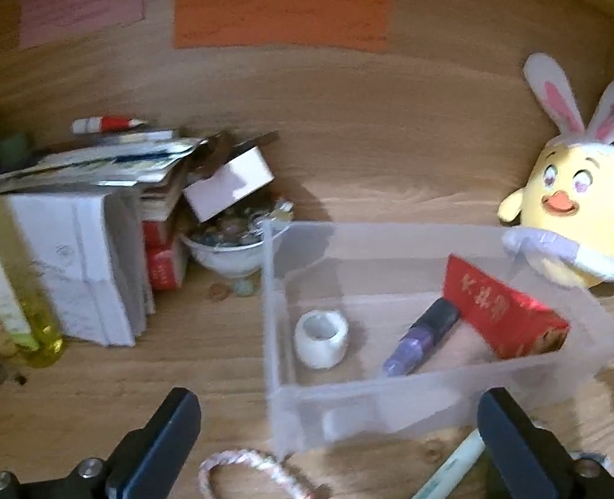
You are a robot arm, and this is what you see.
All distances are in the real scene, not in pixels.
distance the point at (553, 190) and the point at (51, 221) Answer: 463mm
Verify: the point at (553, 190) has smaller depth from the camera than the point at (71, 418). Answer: Nope
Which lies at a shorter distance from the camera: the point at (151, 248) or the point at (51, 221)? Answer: The point at (51, 221)
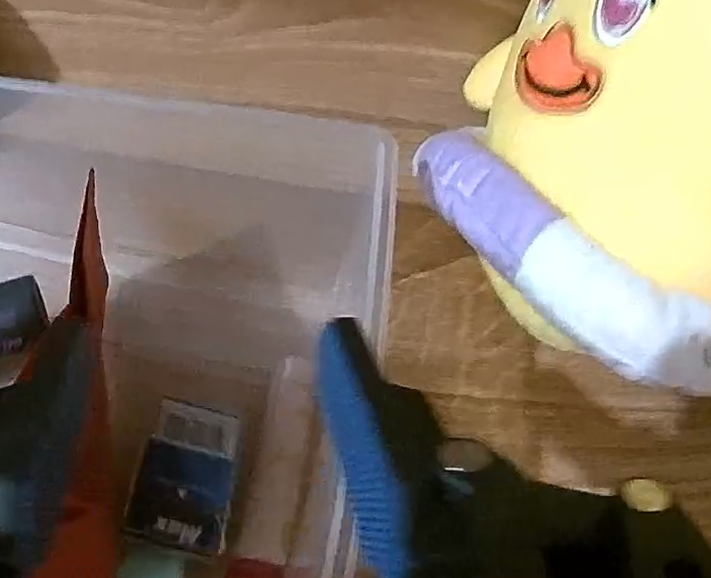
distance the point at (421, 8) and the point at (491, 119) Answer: 92mm
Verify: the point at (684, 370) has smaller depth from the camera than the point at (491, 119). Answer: Yep
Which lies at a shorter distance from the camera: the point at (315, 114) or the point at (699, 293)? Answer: The point at (699, 293)
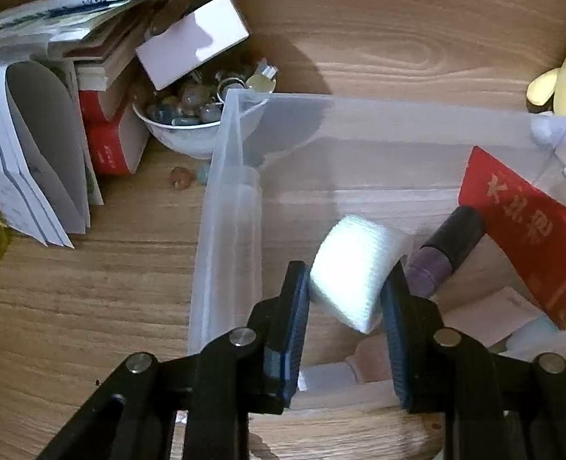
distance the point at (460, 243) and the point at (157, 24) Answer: 219mm
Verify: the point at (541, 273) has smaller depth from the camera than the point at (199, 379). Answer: Nope
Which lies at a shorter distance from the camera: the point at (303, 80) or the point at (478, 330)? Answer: The point at (478, 330)
